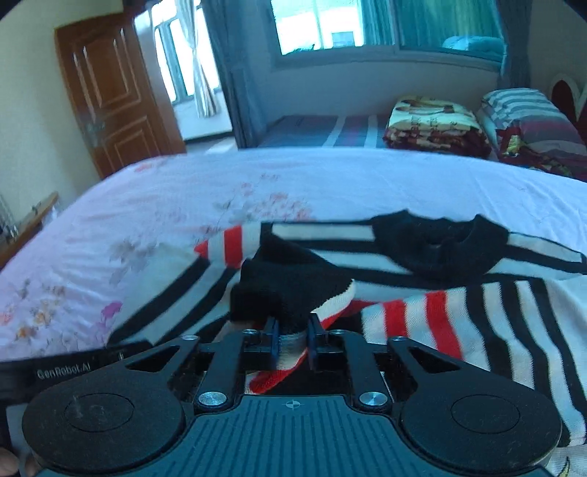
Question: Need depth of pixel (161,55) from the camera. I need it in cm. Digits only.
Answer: 293.6

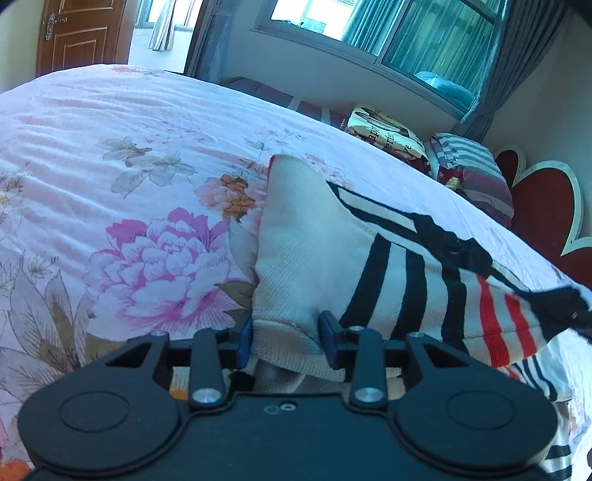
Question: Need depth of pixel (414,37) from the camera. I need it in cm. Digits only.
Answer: 175.2

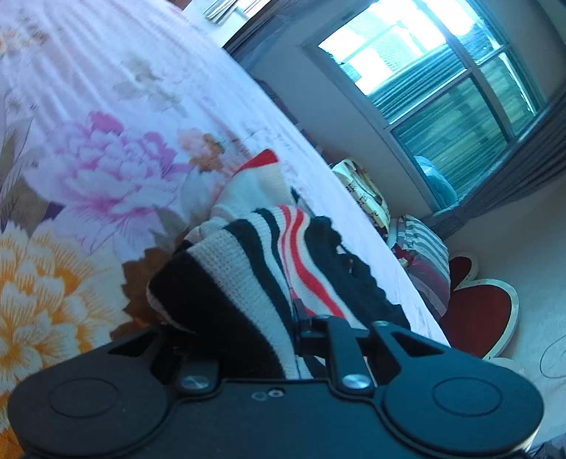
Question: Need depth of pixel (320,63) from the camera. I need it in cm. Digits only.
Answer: 164.9

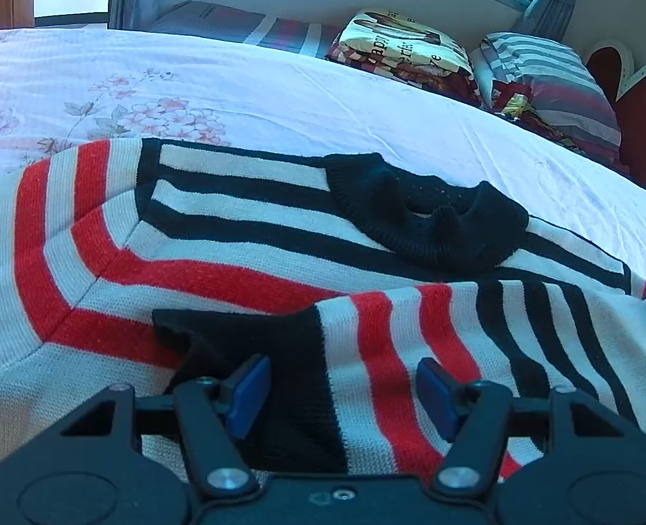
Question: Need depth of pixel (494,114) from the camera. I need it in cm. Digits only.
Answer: 118.1

